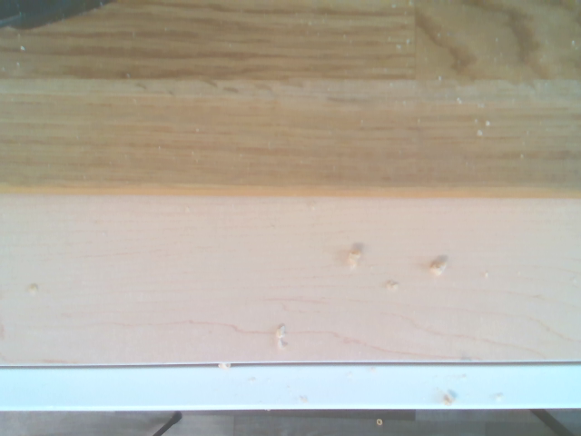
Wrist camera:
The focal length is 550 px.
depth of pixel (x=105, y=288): 25.5 cm
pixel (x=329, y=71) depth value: 24.7 cm
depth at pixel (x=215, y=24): 24.7 cm
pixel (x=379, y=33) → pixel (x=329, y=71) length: 2.8 cm
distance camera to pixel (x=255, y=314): 25.7 cm
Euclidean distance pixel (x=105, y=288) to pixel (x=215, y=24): 13.0 cm
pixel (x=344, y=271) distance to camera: 25.3 cm
